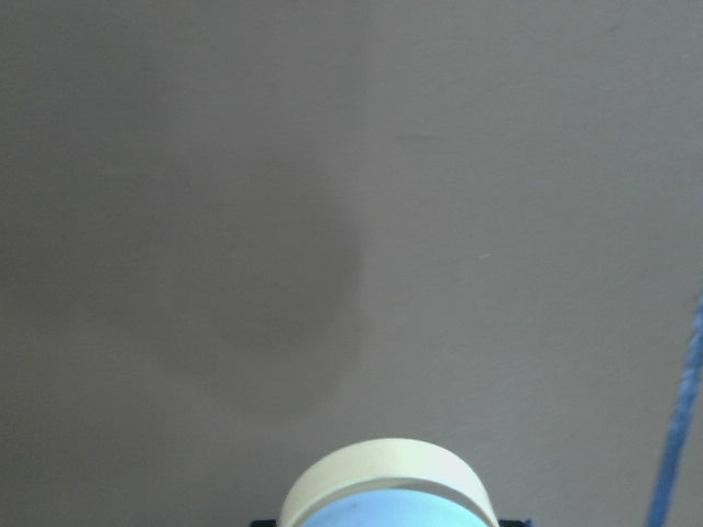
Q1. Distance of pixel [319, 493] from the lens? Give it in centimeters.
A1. Roughly 12.3 cm

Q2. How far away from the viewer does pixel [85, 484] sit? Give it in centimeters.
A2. Roughly 21.3 cm

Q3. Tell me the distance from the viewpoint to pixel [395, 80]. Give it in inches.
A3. Roughly 7.5 in

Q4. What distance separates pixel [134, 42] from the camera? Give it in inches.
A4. Roughly 7.3 in

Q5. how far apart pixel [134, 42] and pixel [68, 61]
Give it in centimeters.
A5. Roughly 2.5 cm

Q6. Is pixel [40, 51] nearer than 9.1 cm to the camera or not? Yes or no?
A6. No

